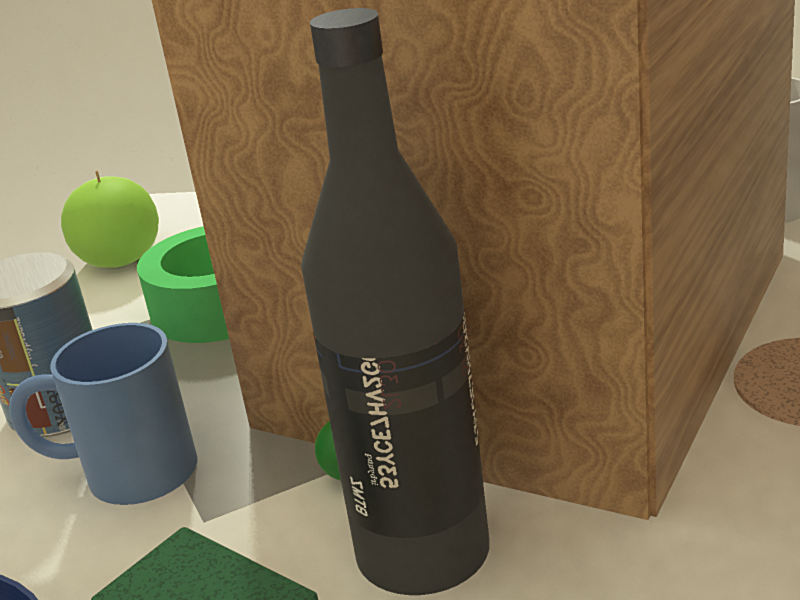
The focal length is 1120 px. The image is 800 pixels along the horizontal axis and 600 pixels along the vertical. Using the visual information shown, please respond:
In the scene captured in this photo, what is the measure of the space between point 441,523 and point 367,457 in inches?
2.19

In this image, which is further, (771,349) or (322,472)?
(771,349)

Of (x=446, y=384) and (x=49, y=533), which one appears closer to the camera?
(x=446, y=384)

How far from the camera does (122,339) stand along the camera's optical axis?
0.72 m

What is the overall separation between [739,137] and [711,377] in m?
0.15

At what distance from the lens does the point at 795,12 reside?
3.48m

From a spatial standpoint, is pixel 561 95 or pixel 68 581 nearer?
pixel 561 95

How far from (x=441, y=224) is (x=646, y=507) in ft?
0.70

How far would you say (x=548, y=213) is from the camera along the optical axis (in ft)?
1.85

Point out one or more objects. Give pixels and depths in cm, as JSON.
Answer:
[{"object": "mug", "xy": [116, 414], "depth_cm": 66.7}]

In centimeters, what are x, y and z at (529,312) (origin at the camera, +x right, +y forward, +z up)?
(6.9, 59.8, -0.7)

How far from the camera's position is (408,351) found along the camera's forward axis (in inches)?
20.77

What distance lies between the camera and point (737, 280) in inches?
28.95

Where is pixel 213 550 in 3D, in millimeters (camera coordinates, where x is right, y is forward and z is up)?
(-101, 608, -135)

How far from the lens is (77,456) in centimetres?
71.8

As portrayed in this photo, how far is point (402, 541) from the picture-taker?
58.2 centimetres

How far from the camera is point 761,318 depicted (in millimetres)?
798

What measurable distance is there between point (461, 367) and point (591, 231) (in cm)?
9.3
